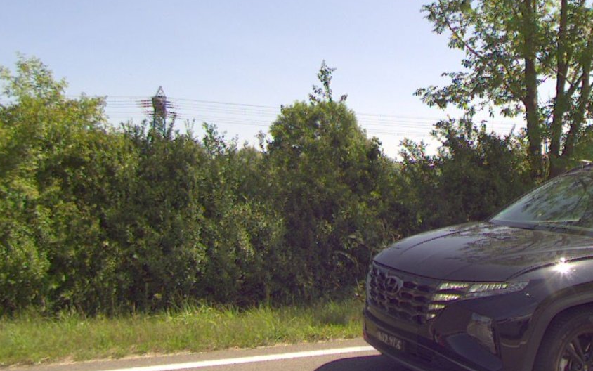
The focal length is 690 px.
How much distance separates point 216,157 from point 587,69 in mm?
6081

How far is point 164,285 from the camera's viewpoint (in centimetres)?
779

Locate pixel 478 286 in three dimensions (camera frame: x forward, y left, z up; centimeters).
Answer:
(410, -110, -58)

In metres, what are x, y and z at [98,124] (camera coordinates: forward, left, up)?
(8.19, 2.27, 0.68)

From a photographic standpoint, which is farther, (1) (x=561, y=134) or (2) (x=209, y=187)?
(1) (x=561, y=134)

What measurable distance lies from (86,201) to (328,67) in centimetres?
369

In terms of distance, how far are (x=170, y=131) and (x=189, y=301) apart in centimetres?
264

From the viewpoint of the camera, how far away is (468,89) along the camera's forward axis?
10.9 meters

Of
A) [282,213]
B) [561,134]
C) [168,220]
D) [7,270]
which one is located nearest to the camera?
[7,270]

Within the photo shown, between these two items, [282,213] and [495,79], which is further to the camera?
[495,79]

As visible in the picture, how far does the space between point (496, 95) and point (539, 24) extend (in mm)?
1903

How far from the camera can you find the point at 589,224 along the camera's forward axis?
5845 mm

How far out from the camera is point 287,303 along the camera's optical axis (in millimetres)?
8389

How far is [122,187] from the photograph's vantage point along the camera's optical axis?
27.2 feet

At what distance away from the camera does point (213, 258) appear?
8031 mm

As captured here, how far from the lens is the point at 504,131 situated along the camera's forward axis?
10.3 m

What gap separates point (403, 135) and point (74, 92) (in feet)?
15.9

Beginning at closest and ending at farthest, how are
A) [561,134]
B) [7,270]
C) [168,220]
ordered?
[7,270]
[168,220]
[561,134]

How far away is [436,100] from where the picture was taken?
443 inches

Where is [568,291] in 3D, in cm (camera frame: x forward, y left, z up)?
(413, -167, -63)

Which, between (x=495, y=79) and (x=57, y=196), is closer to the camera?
(x=57, y=196)

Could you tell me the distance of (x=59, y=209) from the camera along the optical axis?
802 centimetres

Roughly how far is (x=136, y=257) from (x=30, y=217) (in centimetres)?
148
